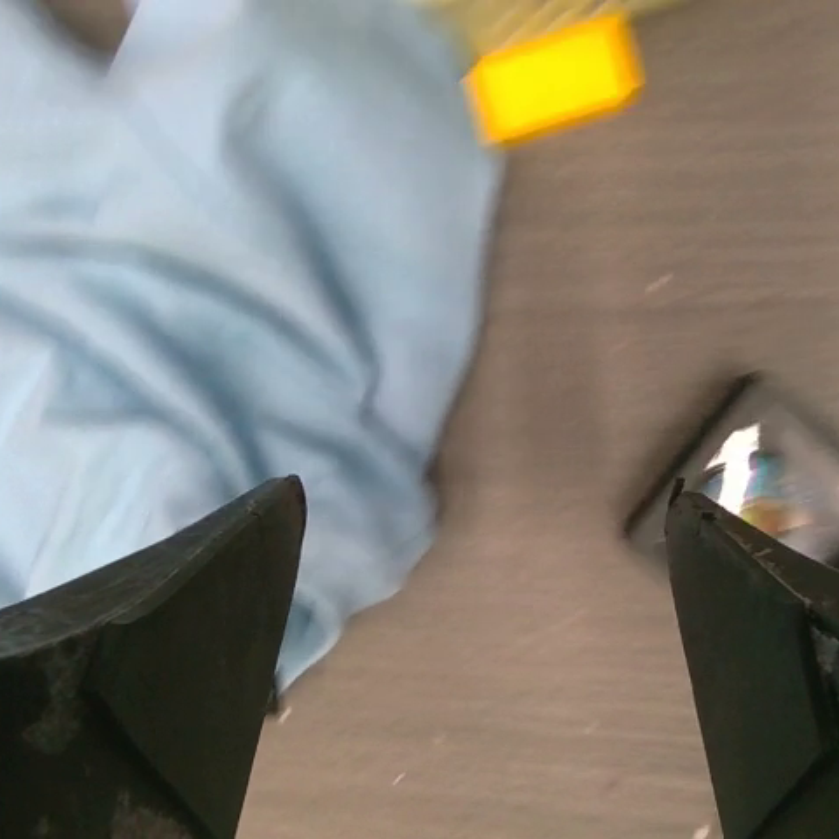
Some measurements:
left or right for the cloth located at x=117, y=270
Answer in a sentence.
To grasp the cloth, the jaws have to slide left.
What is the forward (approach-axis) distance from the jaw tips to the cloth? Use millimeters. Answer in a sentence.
Projected onto the approach axis, the distance from the fingertips to the cloth comes to 120 millimetres.
